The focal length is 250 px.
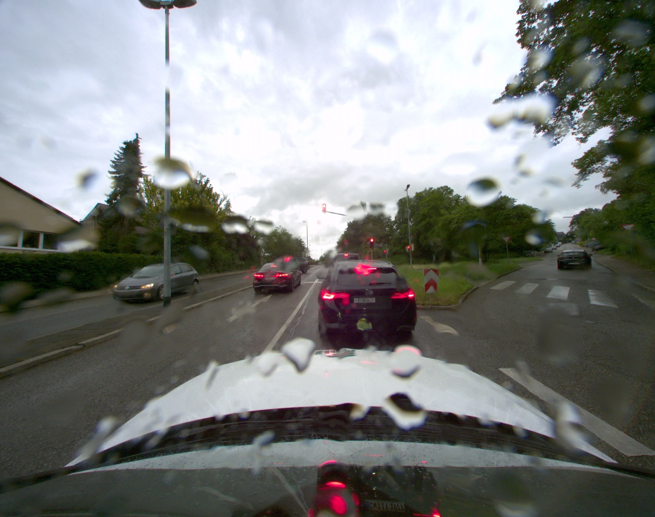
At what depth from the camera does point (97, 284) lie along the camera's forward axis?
14.9 metres

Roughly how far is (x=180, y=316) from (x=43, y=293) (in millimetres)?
11256

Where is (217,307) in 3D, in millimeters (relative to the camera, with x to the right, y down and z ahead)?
(-3884, 1668, 8276)

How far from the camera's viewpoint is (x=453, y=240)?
19784mm

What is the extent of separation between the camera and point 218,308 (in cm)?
811

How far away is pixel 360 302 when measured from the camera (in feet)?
13.9

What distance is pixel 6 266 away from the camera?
10896 mm

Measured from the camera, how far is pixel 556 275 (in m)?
14.4

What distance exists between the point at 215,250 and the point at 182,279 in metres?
21.3

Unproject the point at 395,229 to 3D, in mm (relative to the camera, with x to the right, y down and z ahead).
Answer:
(13581, -5849, 52503)

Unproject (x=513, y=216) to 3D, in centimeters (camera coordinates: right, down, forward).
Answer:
(1278, -284, 1724)

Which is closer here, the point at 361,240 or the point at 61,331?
the point at 61,331

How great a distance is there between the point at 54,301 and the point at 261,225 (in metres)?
65.5

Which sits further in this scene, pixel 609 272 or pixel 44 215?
pixel 44 215

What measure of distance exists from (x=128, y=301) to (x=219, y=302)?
4104mm

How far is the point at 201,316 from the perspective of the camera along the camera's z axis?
22.7 ft

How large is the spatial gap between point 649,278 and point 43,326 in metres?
22.1

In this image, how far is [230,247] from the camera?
38.1 meters

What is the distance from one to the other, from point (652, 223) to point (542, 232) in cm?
5416

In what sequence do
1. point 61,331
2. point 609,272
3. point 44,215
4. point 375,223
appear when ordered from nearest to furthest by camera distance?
point 61,331 < point 609,272 < point 44,215 < point 375,223

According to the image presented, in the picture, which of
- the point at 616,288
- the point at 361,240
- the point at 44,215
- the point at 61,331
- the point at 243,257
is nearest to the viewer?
the point at 61,331

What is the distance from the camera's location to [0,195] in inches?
678

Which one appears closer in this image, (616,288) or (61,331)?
(61,331)
